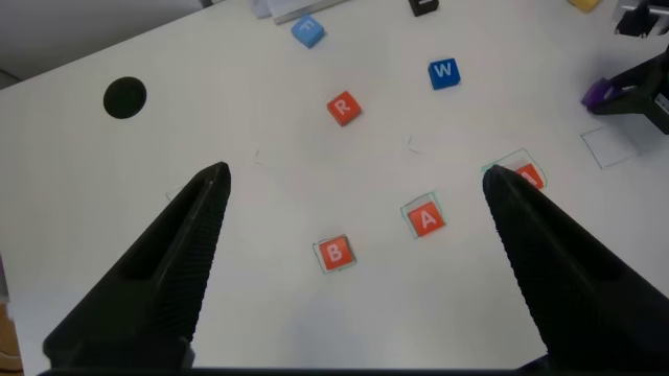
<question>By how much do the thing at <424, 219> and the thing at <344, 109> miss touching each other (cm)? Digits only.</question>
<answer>13</answer>
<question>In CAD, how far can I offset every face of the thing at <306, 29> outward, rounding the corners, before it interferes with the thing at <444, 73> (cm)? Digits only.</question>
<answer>14</answer>
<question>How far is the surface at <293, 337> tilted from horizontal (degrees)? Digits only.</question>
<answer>0</answer>
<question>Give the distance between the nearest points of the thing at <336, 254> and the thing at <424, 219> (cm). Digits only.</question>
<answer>7</answer>
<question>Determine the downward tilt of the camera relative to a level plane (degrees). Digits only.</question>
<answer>79</answer>
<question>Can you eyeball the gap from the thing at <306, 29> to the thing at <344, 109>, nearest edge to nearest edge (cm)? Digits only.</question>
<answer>8</answer>
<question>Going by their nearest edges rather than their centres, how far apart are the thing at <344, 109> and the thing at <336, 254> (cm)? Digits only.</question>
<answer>13</answer>
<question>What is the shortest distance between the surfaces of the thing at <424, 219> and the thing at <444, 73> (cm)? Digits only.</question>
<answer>14</answer>
